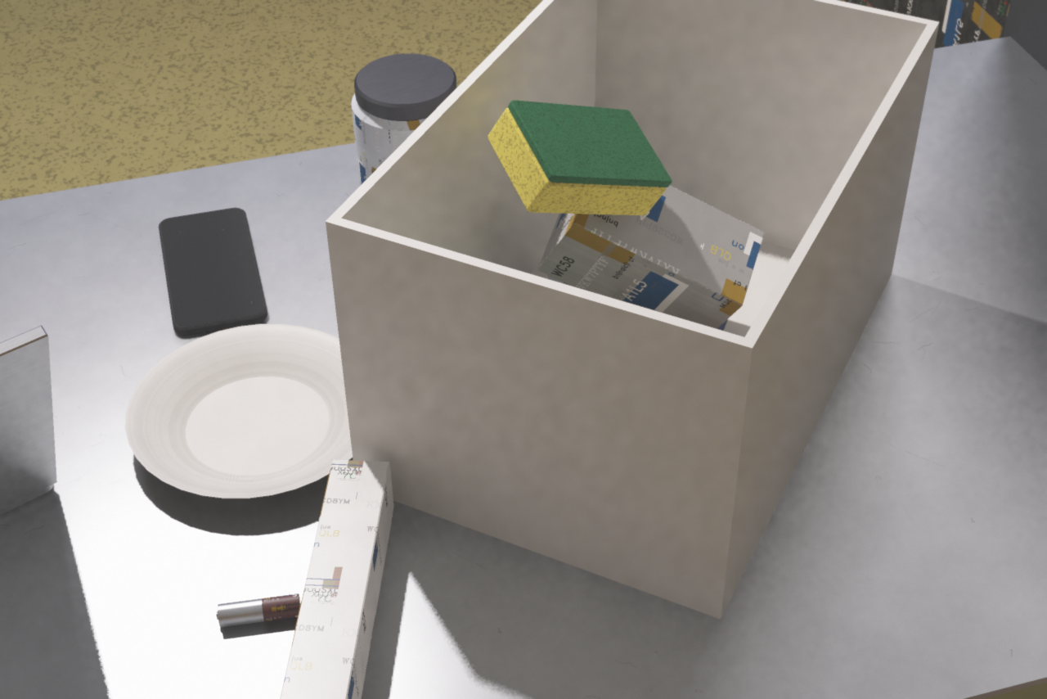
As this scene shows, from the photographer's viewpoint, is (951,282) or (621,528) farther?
(951,282)

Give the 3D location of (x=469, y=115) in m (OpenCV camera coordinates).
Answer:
(-0.036, -0.154, 1.007)

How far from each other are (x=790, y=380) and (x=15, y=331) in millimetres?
592

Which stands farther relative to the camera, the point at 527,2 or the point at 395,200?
the point at 527,2

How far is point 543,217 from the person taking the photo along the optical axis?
3.894 feet

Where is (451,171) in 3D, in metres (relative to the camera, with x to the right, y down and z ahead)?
(-0.048, -0.117, 1.007)

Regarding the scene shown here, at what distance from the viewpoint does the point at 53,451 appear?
0.983 meters

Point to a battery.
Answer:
(258, 610)

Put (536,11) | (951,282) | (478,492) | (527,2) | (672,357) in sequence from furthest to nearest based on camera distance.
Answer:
(527,2), (951,282), (536,11), (478,492), (672,357)

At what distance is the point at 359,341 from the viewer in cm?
93.5

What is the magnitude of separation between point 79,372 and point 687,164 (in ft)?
1.615

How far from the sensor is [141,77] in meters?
2.681

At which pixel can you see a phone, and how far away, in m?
[211,272], 1.194 m

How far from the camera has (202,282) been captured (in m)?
1.184

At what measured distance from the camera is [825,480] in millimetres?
1029

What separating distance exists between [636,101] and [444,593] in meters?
0.445

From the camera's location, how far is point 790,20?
1.097 meters

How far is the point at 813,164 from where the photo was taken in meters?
1.161

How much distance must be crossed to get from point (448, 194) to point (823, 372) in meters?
0.278
